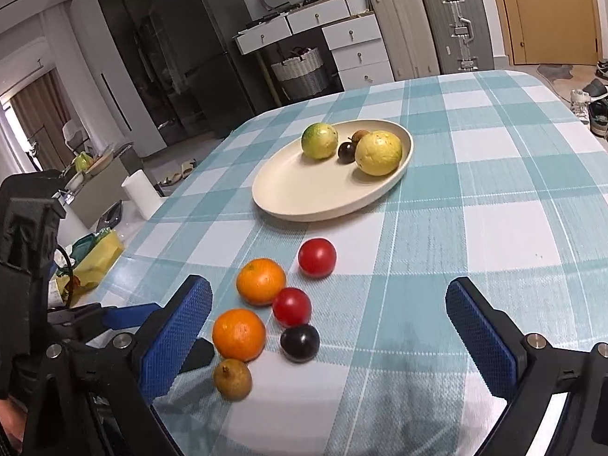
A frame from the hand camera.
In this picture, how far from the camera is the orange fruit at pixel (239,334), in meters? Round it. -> 0.18 m
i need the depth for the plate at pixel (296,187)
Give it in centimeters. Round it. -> 36 cm
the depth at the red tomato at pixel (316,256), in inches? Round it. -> 9 in
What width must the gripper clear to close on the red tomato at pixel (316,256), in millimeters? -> 31 mm
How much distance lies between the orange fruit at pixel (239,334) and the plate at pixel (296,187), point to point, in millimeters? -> 213 mm
